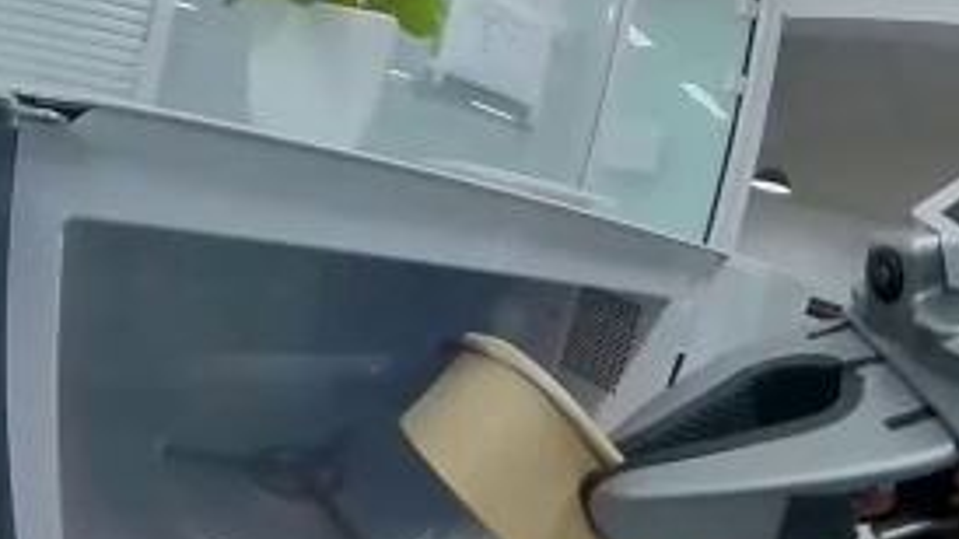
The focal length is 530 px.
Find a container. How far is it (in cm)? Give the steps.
Pixel: (505, 449)
Edge pixels: (483, 529), (592, 420)
Span in the image = √((592 - 483)² + (529 - 420)²) = 154 px
Physical span ≈ 4.9 cm
Depth = focal length · physical span / span in the image = 530 · 4.9 / 154 = 16.9 cm
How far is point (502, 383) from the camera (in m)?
0.167
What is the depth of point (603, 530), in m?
0.149
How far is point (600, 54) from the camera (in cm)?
132.4
